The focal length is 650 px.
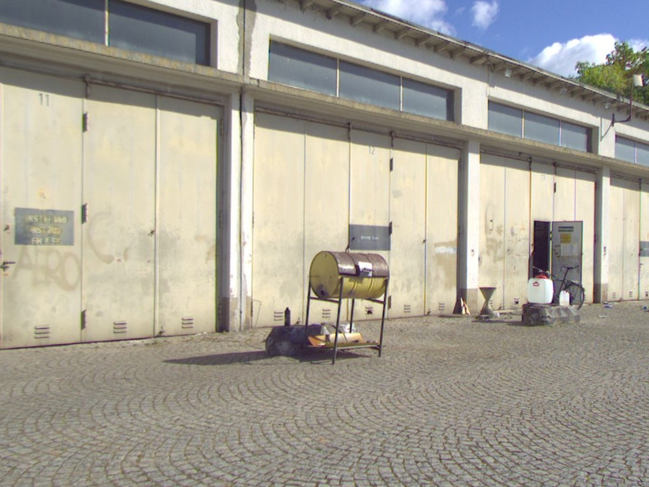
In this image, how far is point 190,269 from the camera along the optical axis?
10102mm

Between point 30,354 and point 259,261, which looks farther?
point 259,261

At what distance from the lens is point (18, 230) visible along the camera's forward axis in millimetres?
8510

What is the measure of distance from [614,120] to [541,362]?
12.3 meters

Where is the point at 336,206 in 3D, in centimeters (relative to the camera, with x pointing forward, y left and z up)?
(1198, -24, 66)

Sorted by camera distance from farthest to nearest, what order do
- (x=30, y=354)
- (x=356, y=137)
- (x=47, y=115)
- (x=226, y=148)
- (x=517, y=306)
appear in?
1. (x=517, y=306)
2. (x=356, y=137)
3. (x=226, y=148)
4. (x=47, y=115)
5. (x=30, y=354)

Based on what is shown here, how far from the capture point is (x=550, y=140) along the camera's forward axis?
16611mm

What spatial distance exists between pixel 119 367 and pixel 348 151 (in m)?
6.26

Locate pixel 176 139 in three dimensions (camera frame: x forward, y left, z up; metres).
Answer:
(9.97, 2.26, 1.54)

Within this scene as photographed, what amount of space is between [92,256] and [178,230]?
138 centimetres

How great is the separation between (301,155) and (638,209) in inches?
506

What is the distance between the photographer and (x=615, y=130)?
18272 mm

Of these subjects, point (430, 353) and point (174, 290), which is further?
point (174, 290)

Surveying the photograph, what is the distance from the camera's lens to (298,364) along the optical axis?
7.68 metres

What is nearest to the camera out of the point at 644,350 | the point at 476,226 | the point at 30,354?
the point at 30,354

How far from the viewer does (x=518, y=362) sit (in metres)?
8.15

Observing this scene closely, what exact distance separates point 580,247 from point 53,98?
12506 mm

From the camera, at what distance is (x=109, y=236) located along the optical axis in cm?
929

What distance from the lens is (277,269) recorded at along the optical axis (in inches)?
438

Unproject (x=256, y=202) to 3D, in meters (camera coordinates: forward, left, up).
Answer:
(10.86, 1.14, 0.65)

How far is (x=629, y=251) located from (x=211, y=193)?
14019 millimetres

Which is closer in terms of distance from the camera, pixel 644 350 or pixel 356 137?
pixel 644 350

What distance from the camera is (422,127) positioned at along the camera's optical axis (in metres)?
13.2
